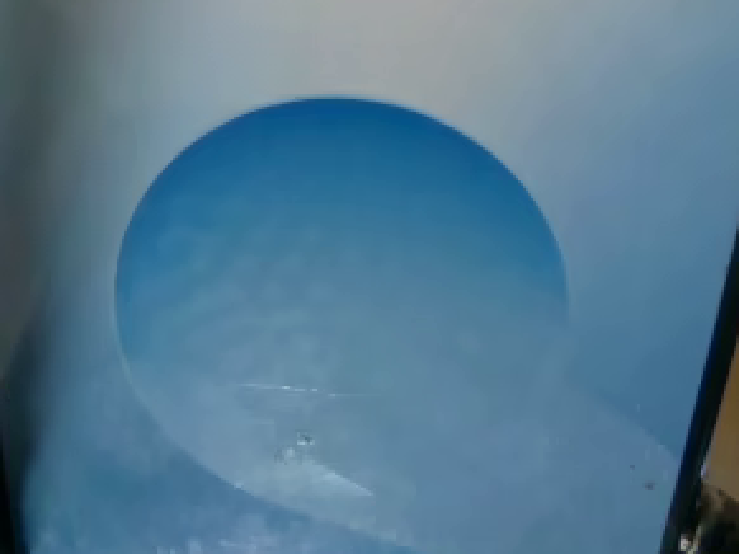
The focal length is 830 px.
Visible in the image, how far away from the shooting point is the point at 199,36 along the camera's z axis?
74 mm

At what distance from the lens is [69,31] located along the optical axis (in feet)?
0.24

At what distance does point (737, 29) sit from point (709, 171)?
0.043ft

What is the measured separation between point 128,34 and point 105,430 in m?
0.04

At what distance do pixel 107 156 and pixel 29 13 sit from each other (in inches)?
0.58

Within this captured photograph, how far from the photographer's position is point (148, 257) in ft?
0.27

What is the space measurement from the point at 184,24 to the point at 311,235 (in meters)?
0.02

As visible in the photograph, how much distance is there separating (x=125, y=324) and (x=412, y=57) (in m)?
0.04

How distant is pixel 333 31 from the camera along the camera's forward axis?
0.07m

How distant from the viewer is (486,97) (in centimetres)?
7.6

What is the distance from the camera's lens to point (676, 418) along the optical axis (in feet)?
0.29

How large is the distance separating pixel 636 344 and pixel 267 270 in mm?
38

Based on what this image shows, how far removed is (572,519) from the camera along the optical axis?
0.09 m

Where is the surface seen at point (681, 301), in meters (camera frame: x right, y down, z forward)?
(0.031, 0.002, 0.083)

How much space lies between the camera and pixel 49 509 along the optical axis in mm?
94

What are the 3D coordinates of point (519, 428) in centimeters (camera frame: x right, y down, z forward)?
(1.6, 1.6, 9.0)

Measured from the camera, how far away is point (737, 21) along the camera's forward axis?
73 mm

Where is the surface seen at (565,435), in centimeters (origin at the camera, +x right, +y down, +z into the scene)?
(2.1, 1.7, 9.0)
